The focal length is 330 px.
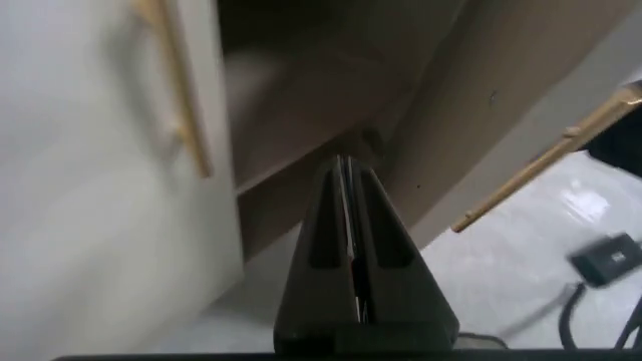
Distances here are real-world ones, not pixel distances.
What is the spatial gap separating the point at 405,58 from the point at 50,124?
1.726 ft

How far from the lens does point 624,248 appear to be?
3.302 feet

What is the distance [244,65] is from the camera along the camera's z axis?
532mm

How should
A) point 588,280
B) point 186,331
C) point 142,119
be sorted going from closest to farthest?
1. point 142,119
2. point 186,331
3. point 588,280

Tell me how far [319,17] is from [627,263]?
3.755ft

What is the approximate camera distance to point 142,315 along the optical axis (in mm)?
437

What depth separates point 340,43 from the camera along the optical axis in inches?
23.68

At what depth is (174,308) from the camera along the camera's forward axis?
0.508 m

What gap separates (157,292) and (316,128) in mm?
306

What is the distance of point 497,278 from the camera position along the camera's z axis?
2.927 ft

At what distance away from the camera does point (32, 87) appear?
14.1 centimetres

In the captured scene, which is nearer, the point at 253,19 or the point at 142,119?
the point at 142,119

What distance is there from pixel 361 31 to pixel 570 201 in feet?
3.270

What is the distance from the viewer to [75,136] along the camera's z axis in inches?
6.77

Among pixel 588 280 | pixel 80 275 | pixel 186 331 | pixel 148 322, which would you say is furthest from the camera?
pixel 588 280

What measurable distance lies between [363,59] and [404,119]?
0.135 metres

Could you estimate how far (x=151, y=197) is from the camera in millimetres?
263

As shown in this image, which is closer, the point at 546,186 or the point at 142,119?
the point at 142,119

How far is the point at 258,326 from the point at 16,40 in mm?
683

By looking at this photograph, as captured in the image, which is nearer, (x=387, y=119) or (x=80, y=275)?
(x=80, y=275)

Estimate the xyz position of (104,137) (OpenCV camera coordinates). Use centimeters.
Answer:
(-12.2, -2.6, 18.5)

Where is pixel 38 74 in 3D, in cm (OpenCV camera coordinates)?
(-12.0, -4.6, 13.9)

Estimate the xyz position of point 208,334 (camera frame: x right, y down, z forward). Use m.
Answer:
(-0.228, 0.312, 0.669)
